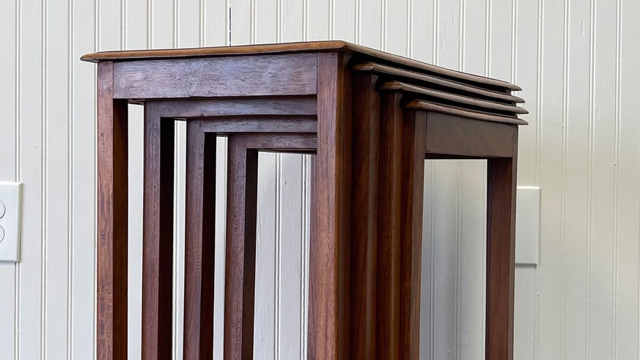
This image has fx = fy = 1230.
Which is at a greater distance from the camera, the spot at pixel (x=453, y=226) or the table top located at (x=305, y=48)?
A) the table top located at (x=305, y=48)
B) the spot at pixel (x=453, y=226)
B) the spot at pixel (x=453, y=226)

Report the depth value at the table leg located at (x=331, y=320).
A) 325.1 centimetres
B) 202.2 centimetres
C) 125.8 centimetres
C) 125.8 centimetres

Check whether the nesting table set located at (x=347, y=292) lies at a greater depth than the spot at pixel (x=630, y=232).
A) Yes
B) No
B) No

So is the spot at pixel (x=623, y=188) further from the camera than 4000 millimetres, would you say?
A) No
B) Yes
A) No

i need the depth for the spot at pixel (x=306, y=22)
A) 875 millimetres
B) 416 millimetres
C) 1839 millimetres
C) 1839 millimetres

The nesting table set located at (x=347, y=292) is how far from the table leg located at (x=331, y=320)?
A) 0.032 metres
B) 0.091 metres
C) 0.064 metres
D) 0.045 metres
D) 0.045 metres

